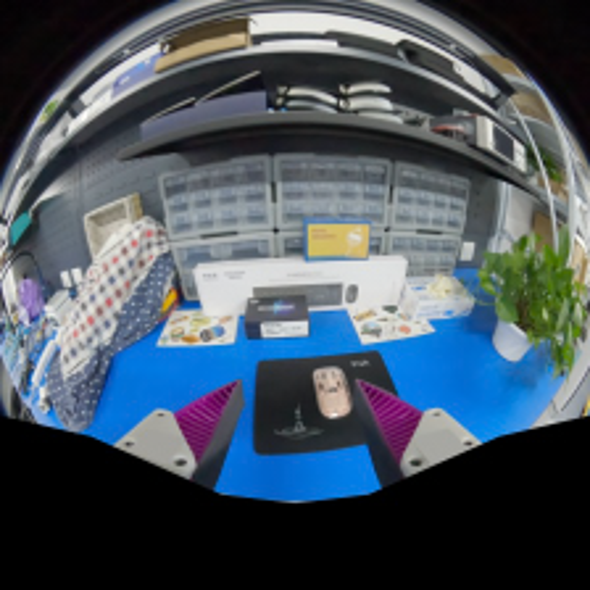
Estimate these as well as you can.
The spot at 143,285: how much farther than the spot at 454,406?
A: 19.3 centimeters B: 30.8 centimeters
A
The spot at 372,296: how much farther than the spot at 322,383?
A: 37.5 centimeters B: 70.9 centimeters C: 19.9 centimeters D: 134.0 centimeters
C
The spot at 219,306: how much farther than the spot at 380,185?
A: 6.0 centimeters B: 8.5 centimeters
B
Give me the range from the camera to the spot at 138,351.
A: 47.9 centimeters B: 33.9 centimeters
A
